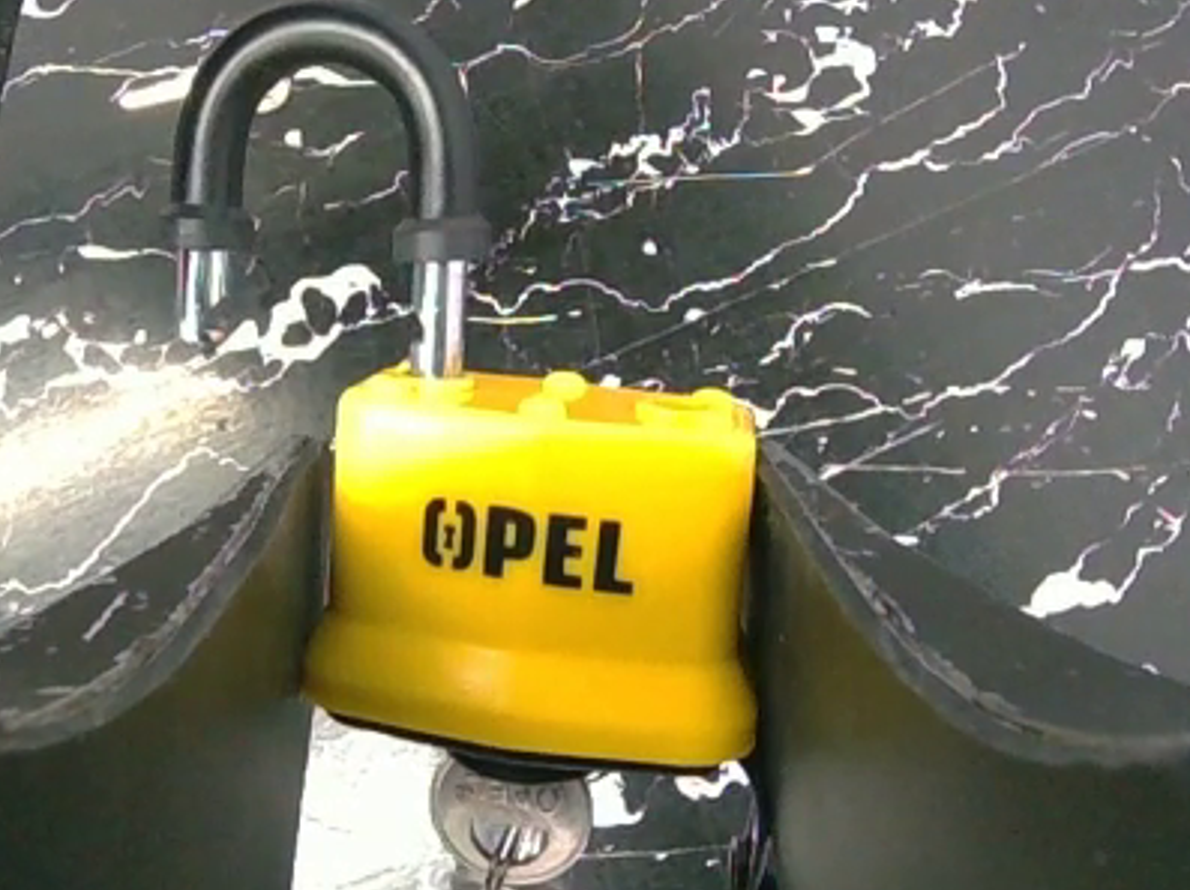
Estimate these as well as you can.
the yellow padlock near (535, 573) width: 4.2 centimeters
